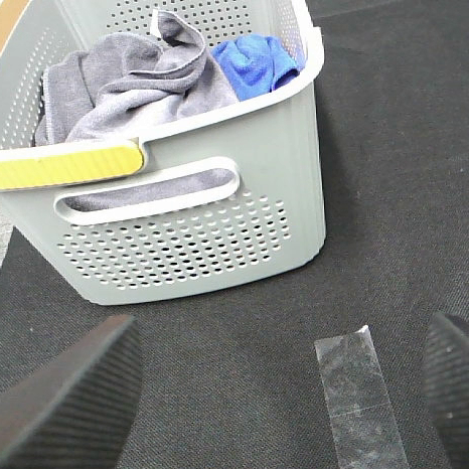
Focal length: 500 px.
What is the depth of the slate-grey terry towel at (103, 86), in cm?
46.6
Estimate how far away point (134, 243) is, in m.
0.369
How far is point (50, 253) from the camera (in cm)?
37.4
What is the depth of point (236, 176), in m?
0.331
